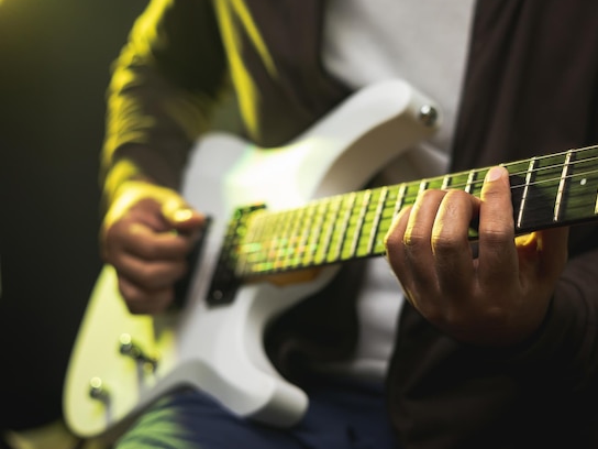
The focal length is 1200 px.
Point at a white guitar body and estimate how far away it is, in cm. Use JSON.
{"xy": [242, 321], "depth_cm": 99.7}
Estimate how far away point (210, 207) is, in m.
1.120
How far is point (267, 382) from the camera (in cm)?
93.8
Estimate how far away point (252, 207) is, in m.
1.056
